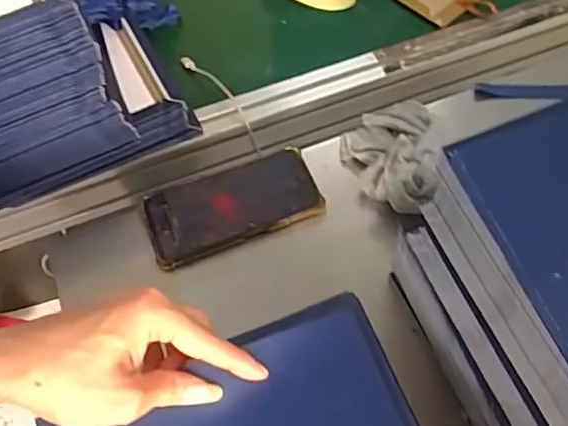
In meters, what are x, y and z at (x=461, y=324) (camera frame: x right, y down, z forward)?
(0.131, 0.082, 0.418)

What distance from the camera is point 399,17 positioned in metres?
0.727

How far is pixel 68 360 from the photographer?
309 millimetres

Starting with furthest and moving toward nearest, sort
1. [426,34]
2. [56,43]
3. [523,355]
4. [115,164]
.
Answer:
[426,34] → [115,164] → [56,43] → [523,355]

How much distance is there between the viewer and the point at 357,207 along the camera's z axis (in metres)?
0.567

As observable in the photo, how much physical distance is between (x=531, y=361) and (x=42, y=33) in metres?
0.415

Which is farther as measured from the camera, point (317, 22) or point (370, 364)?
point (317, 22)

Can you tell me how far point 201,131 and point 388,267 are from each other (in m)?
0.257

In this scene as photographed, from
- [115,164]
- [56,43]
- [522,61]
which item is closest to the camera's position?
[56,43]

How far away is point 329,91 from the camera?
663 millimetres

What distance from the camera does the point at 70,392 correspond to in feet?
1.006

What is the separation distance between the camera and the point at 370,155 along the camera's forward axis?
0.569 meters

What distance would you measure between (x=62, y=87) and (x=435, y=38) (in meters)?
0.439

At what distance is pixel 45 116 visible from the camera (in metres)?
0.488

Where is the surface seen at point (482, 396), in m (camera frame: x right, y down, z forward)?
(0.144, 0.133, 0.412)

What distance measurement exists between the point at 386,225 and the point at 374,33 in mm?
303

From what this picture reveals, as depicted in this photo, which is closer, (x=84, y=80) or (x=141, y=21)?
(x=84, y=80)

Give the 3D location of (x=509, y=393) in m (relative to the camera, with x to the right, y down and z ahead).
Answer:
(0.154, 0.123, 0.385)

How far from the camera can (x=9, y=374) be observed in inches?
11.85

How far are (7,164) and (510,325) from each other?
0.425 metres

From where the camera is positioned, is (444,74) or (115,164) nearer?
(115,164)

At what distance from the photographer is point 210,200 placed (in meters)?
0.569

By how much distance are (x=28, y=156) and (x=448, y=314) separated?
377 mm
